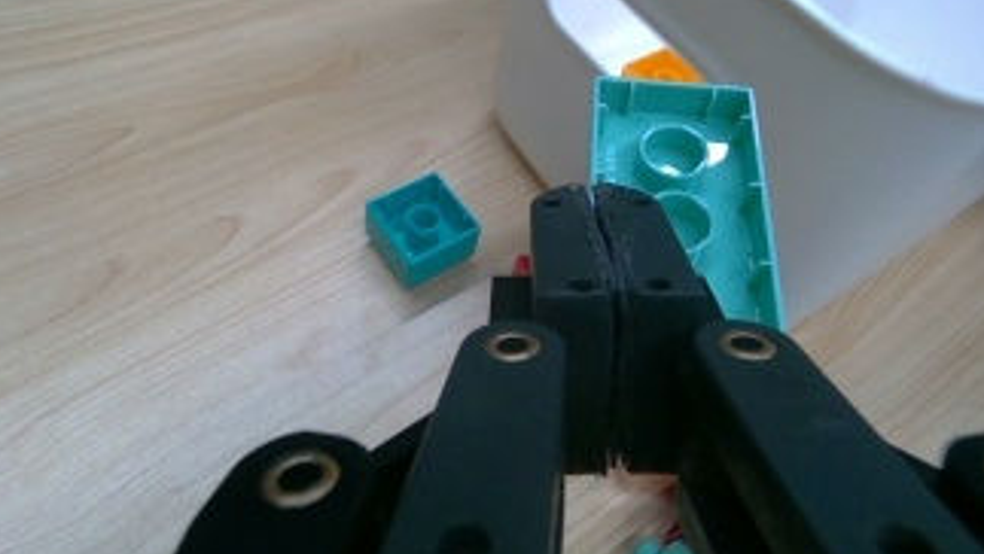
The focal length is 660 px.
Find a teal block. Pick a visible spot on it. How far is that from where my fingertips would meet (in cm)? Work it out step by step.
Where the fingertips would meet: at (580, 248), depth ≈ 11.4 cm
Teal block: at (421, 226), depth ≈ 25.5 cm
Forward = object depth - fingertip depth = 25.5 - 11.4 = 14.1 cm
Right of the fingertips ≈ -4.9 cm
Down from the fingertips ≈ 0.1 cm
Straight-line distance = √(forward² + right² + down²) = √(14.1² + (-4.9)² + 0.1²) = 14.9 cm
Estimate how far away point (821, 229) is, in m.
0.180
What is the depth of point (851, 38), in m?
0.142
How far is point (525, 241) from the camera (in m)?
0.277
